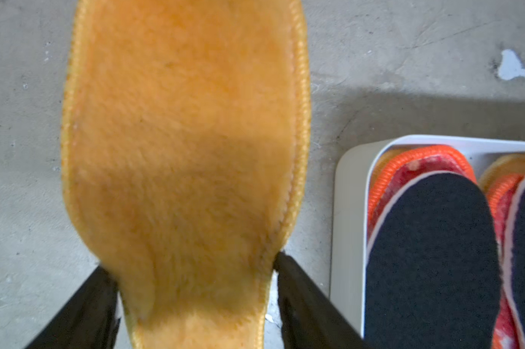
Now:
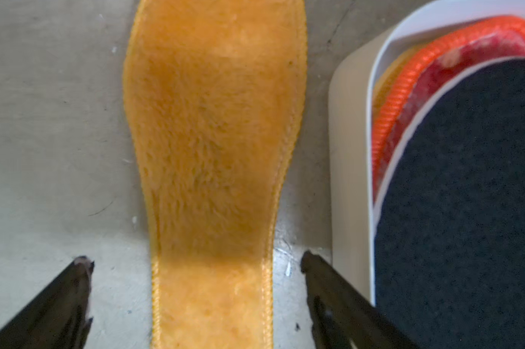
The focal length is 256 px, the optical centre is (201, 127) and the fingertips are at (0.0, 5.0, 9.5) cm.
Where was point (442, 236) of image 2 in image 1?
[406, 280]
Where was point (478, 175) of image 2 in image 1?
[429, 241]
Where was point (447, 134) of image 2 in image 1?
[410, 212]
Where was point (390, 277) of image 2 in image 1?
[372, 305]
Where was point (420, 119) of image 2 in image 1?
[395, 200]
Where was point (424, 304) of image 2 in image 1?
[394, 328]
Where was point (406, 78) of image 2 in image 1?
[387, 172]
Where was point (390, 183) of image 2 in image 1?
[375, 239]
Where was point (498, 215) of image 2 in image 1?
[440, 270]
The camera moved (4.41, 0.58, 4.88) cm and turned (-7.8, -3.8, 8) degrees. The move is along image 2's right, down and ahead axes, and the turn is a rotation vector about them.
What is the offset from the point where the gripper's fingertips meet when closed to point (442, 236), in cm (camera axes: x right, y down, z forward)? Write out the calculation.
In image 1: (406, 280)
Lens distortion: small, but non-square pixels can throw off triangulation
Depth by eye ≈ 9.2 cm
Right of the camera ≈ 8.6 cm
Down from the camera ≈ 3.7 cm
Offset = (right, down, depth) - fingertips = (8.6, 3.7, 9.2) - (0.0, 5.0, 9.5) = (8.6, -1.3, -0.3) cm
If I closed now, would that point be between the fingertips? no
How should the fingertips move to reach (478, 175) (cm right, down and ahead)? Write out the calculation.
In image 1: (429, 241)
Lens distortion: small
Without the rotation = (429, 241) rotated by (7.8, 3.8, -8) degrees = (462, 173)
Parallax in x = 462 - 478 = -16 px
Pixels from centre = 462 - 201 = 261 px
Depth = (focal length * move right - pixels from centre * move ahead) / parallax = (256 * 4.41 - 261 * 4.88) / (-16) = (1128.96 - 1273.68) / (-16) = -144.72 / (-16) = 9.0 cm
Right of the camera = (x - centre x) * depth / focal length = (478 - 201) * 9.0 / 256 = 9.7 cm
Down from the camera = (y - centre y) * depth / focal length = (175 - 127) * 9.0 / 256 = 1.7 cm
Offset = (right, down, depth) - fingertips = (9.7, 1.7, 9.0) - (0.0, 5.0, 9.5) = (9.7, -3.3, -0.5) cm
If I closed now, would that point be between the fingertips? no
